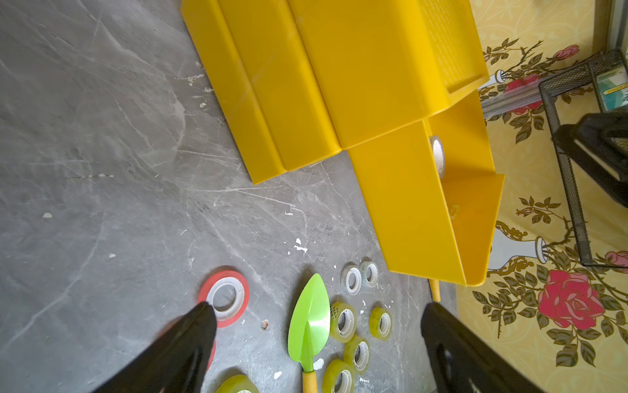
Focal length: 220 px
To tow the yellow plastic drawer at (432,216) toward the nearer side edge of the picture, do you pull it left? no
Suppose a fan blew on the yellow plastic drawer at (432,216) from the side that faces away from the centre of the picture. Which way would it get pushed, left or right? left
